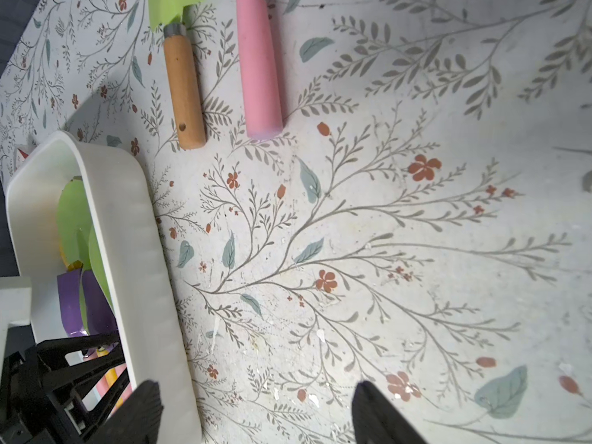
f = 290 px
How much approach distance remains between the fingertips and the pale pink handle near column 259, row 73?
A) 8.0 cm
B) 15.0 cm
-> B) 15.0 cm
